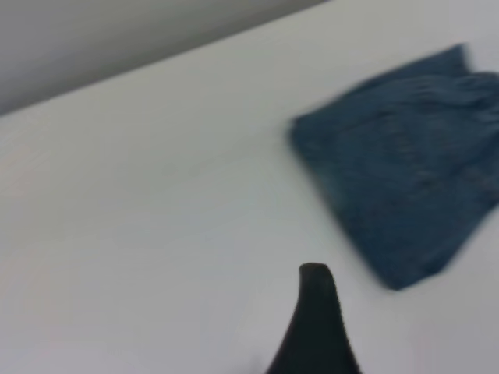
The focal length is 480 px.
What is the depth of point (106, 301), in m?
0.576
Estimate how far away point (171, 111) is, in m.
0.664
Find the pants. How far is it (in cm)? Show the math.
Position in the image: (405, 172)
Endpoints: (377, 76), (464, 241)
Size in pixels = sqrt((464 - 377)^2 + (241 - 76)^2) = 187 px
Real size: about 23.6 cm
Depth = focal length * real size / size in pixels = 480 * 23.6 / 187 = 60.6 cm
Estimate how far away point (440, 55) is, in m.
0.628
